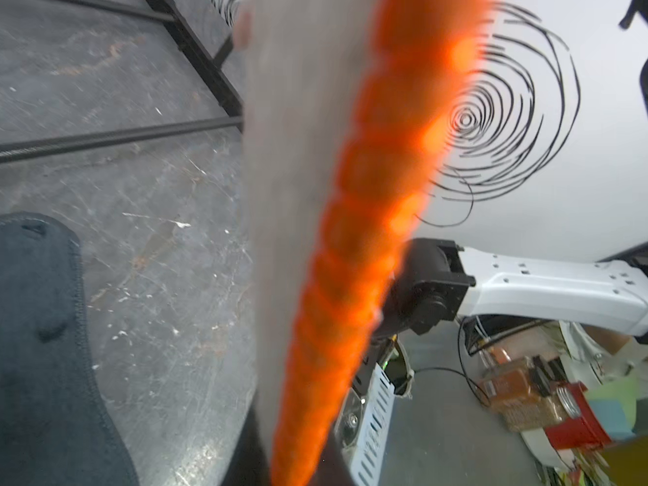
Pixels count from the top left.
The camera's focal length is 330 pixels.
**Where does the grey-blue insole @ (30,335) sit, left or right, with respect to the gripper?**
left

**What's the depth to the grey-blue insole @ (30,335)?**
about 20.7 centimeters

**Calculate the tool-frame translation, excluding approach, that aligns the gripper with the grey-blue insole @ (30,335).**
16.0 centimeters left, 7.6 centimeters down

